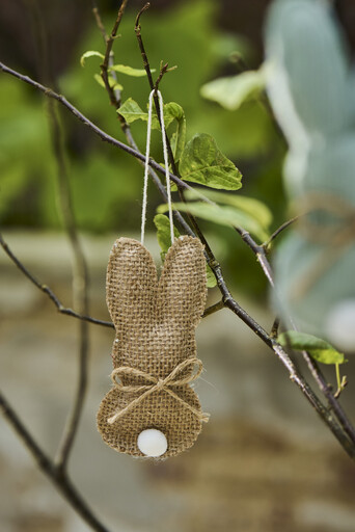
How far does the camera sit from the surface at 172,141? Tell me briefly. Its depth is about 48.4 cm.
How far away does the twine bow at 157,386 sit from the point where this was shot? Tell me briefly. The camera is 46.3 cm from the twine bow at 157,386.
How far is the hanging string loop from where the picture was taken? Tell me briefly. Estimated at 45.8 cm.
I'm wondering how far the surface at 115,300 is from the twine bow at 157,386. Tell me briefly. That's roughly 4.6 cm.
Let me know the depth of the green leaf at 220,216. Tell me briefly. Roughly 49.4 cm.
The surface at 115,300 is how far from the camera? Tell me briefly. That's 47.1 cm.
